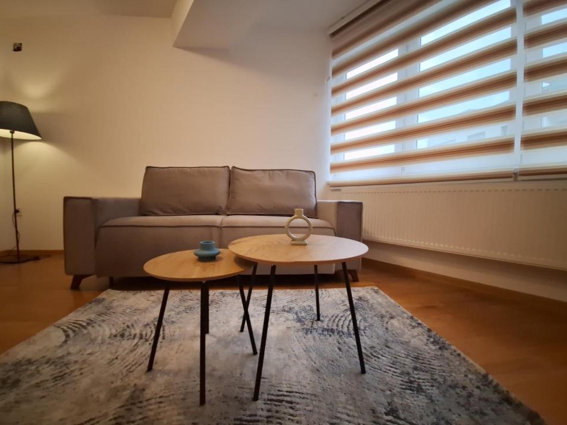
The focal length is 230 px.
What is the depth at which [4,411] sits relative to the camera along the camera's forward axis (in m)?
0.65

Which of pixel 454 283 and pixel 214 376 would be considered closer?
pixel 214 376

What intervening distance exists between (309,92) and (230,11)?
1.05 metres

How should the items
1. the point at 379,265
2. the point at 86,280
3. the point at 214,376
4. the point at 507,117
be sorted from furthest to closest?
the point at 379,265, the point at 86,280, the point at 507,117, the point at 214,376

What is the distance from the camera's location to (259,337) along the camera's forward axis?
1.03m

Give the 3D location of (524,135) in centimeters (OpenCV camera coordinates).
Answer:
(151, -48, 145)

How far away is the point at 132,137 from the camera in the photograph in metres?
2.54

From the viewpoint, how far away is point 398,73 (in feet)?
6.90

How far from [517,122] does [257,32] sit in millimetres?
2509

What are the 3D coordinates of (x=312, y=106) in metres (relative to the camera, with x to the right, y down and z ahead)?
(0.33, -1.21, 2.67)

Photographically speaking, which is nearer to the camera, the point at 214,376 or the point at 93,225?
the point at 214,376

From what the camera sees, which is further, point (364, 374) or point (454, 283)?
point (454, 283)

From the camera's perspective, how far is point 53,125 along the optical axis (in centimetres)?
248

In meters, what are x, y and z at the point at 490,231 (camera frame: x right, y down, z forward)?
(1.36, 0.13, 1.52)

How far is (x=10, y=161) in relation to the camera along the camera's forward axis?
8.10 feet

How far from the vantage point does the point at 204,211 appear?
2080 millimetres

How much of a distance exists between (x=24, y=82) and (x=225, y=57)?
2.06m

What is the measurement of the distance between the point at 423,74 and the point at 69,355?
2745mm

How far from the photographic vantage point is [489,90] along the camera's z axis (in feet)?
5.16

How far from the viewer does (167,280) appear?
2.52ft

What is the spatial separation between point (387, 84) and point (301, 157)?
1066 mm

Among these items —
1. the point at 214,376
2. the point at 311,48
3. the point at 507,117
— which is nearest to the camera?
the point at 214,376

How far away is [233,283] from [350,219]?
976 millimetres
